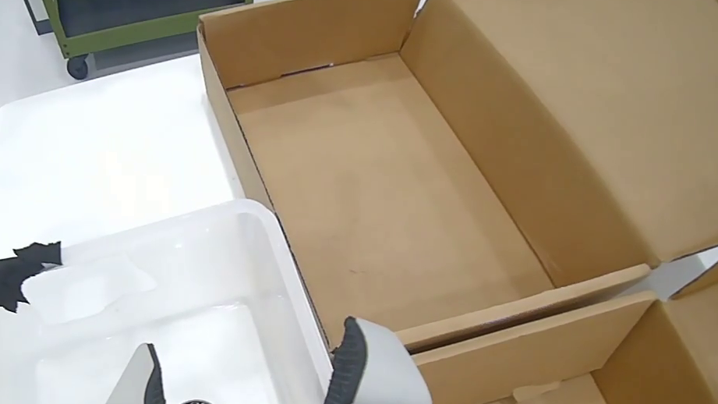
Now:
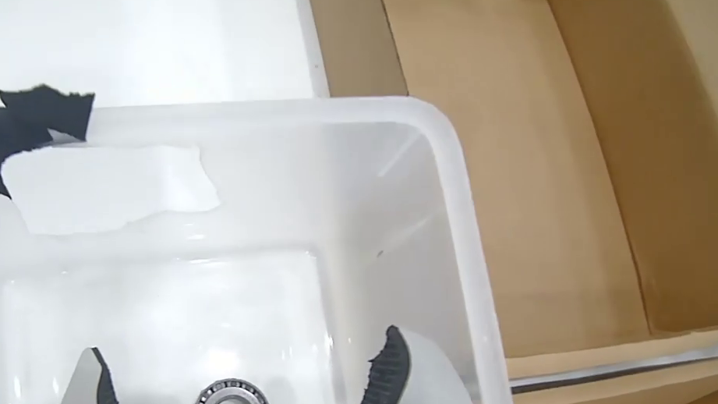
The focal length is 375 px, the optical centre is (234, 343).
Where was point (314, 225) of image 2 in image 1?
[236, 283]
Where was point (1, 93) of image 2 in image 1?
[15, 250]
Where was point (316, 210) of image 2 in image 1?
[229, 273]
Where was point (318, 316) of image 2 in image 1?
[258, 347]
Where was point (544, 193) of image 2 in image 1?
[430, 218]
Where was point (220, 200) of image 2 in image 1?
[158, 280]
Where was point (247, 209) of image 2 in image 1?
[180, 282]
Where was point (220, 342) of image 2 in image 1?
[187, 379]
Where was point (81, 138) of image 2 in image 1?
[60, 264]
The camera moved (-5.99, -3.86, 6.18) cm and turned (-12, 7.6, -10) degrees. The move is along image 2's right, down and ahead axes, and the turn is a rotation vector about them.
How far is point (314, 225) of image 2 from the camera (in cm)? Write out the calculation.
Same point in image 1: (236, 283)
Lens distortion: small
With the camera's turn undone = (236, 283) rotated by (12, -7.6, 10) degrees = (203, 195)
Disparity in x = 203 − 314 = -111 px
Pixels from centre = 203 − 234 = -31 px
Depth = (focal length × move right − pixels from centre × move ahead) ÷ disparity = (375 × (-5.99) − (-31) × 6.18) ÷ (-111) = (-2246.25 − (-191.58)) ÷ (-111) = -2054.67 ÷ (-111) = 18.5 cm
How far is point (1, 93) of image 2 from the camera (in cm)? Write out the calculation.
Same point in image 1: (15, 250)
Lens distortion: too large to triangulate
Depth ≈ 9.6 cm
